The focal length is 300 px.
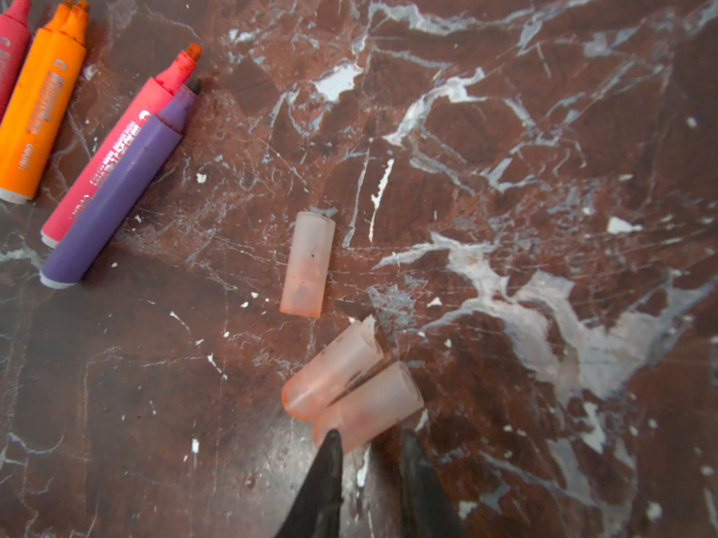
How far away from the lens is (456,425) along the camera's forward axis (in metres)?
0.099

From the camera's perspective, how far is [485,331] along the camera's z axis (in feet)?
0.329

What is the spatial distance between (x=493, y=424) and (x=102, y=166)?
0.206 m

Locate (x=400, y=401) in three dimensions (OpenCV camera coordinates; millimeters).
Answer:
(14, 41, 99)

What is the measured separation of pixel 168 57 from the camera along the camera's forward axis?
172 mm

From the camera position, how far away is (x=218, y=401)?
5.08 inches

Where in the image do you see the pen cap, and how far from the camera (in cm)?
(369,407), 10.1 cm

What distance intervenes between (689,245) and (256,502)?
0.547ft

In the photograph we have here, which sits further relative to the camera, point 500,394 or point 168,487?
point 168,487

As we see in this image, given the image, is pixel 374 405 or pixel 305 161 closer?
pixel 374 405

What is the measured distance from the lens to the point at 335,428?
0.343 ft

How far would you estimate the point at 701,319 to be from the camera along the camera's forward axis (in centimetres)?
8.3

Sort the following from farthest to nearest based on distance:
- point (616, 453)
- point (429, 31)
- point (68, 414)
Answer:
point (68, 414) → point (429, 31) → point (616, 453)

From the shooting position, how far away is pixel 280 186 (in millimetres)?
136

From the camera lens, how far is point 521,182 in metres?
0.104

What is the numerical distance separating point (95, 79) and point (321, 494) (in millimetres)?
251

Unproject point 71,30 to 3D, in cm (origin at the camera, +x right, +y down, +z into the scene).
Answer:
(-17.4, -13.6, 18.9)
